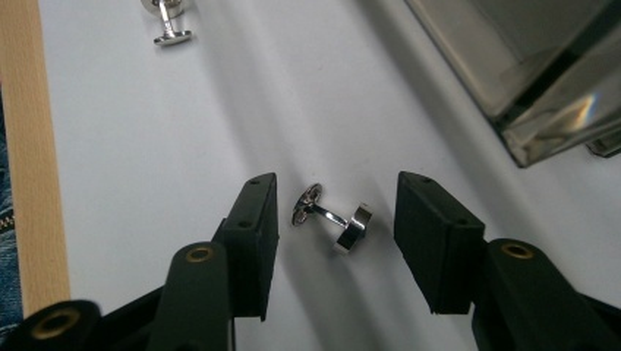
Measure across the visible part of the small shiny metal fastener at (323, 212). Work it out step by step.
True size ≈ 2.6 cm
Edges: (298, 200), (363, 233)
Size in the image = √((363 - 298)² + (233 - 200)²) = 73 px
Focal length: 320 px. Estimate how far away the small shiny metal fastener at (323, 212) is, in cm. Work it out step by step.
Distance = focal length · true size / size in the image = 320 · 2.6 / 73 = 11.4 cm
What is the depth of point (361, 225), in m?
0.111
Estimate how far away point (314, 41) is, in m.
0.142
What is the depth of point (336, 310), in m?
0.109
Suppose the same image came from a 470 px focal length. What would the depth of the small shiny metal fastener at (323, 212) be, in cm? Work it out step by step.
Distance = focal length · true size / size in the image = 470 · 2.6 / 73 = 16.7 cm
